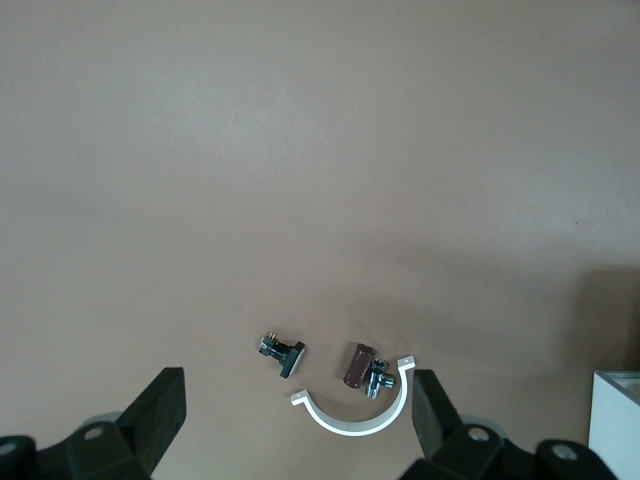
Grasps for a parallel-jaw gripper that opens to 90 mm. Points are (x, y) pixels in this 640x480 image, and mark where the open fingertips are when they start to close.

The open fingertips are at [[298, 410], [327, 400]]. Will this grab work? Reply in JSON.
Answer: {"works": true}

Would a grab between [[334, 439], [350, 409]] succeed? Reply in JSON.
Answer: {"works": true}

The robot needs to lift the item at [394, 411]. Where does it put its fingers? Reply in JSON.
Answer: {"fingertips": [[377, 400], [383, 435]]}

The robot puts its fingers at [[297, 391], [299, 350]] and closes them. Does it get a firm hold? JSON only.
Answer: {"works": false, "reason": "finger_hits_object"}

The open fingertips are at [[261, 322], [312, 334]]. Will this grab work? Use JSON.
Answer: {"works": false, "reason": "misses"}

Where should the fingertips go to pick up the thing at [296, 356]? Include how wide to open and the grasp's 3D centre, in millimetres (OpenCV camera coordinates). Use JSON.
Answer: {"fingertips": [[255, 348], [307, 358]], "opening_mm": 83, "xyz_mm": [-64, 170, 601]}

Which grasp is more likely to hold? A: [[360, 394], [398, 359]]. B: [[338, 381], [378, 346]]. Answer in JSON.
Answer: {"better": "B", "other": "blocked"}

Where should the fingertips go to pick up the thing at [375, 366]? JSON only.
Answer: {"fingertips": [[349, 348], [381, 394]]}

